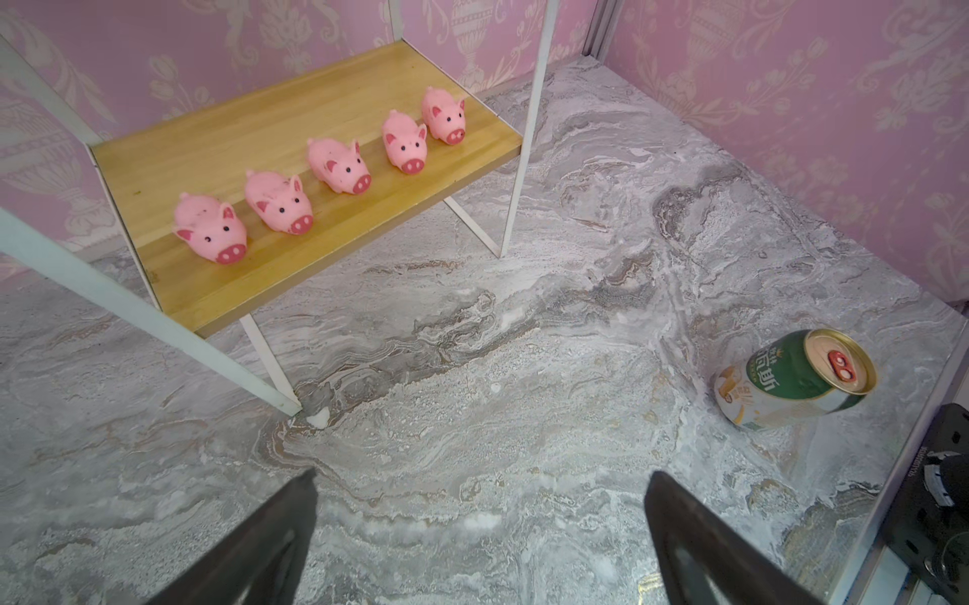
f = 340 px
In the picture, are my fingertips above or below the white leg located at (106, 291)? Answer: below
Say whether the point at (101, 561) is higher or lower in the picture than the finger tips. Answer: lower
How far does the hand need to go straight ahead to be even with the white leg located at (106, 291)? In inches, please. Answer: 3.0
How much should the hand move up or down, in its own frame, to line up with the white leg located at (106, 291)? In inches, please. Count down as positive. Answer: -0.8
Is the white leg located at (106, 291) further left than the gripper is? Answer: yes
